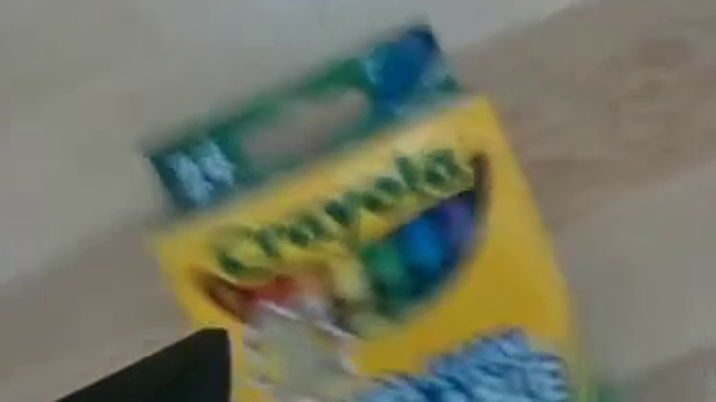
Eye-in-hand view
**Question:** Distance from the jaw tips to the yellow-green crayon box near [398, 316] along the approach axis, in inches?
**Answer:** approximately 1.1 inches

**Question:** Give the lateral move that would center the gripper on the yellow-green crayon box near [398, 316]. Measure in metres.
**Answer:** left: 0.014 metres

